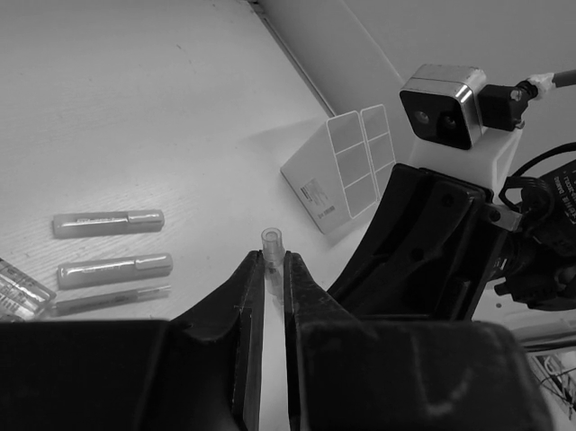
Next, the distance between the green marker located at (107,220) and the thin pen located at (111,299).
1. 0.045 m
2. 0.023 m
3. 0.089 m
3. 0.089 m

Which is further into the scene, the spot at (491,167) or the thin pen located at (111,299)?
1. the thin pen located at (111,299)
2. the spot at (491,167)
1. the thin pen located at (111,299)

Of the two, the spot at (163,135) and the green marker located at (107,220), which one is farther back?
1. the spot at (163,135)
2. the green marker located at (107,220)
1. the spot at (163,135)

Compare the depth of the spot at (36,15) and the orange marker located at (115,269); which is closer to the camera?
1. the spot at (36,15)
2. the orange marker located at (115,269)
2. the orange marker located at (115,269)

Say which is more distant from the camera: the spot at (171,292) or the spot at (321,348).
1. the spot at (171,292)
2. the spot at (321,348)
1. the spot at (171,292)

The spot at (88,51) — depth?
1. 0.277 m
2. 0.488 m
2. 0.488 m

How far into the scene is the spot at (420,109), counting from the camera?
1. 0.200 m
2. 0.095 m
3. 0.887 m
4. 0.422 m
1. 0.200 m

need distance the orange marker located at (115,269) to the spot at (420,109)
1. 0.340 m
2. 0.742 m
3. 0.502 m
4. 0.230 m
1. 0.340 m

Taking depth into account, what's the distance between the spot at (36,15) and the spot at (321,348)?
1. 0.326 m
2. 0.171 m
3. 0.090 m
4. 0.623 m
4. 0.623 m

